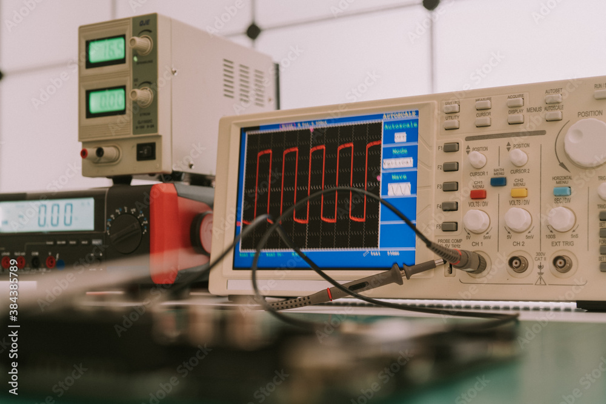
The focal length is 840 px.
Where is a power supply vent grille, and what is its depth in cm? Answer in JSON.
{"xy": [228, 79], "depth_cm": 101.2}
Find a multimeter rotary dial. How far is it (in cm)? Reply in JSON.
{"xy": [126, 229], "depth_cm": 87.0}
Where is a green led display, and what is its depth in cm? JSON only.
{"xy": [106, 50], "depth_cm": 94.1}
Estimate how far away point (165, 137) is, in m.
0.919
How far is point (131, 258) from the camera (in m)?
0.868
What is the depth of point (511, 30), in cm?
114.4
